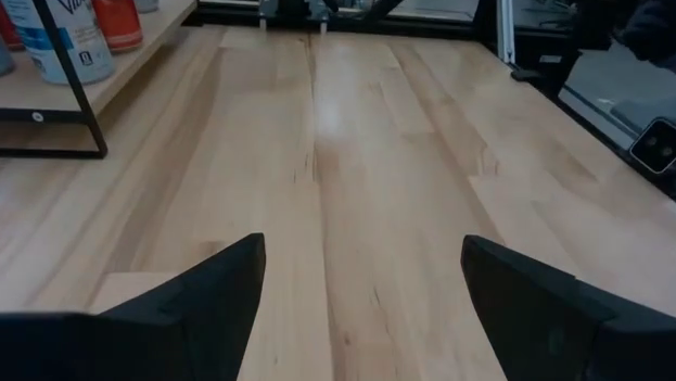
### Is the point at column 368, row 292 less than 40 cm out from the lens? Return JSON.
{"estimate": true}

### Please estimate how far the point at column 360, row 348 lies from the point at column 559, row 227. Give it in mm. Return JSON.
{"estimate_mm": 201}

